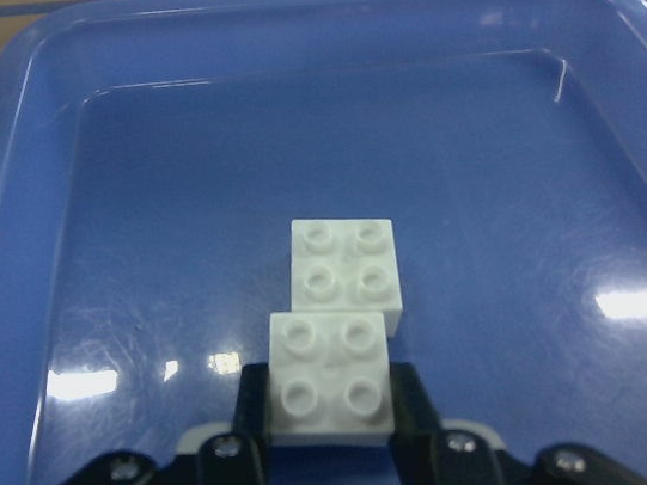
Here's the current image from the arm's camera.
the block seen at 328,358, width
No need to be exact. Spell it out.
Thirty-one millimetres.
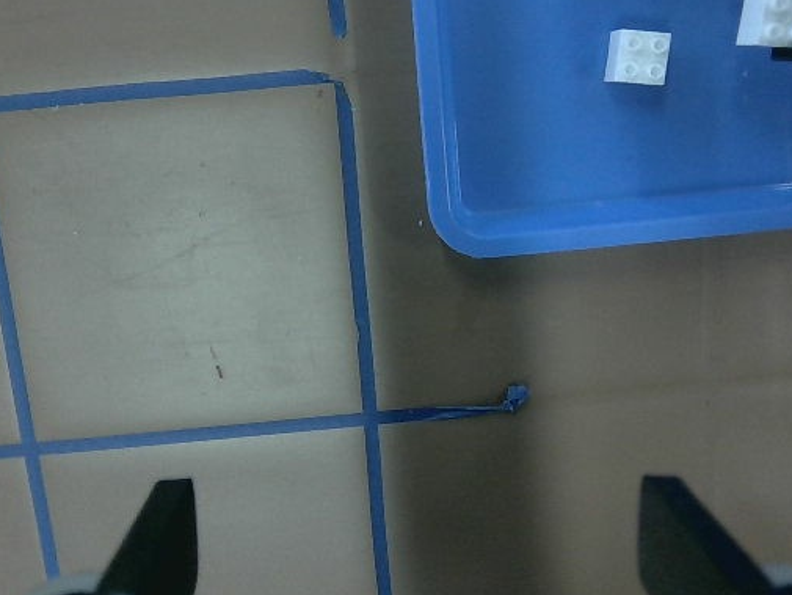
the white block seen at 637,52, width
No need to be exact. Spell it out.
Thirty-seven millimetres.
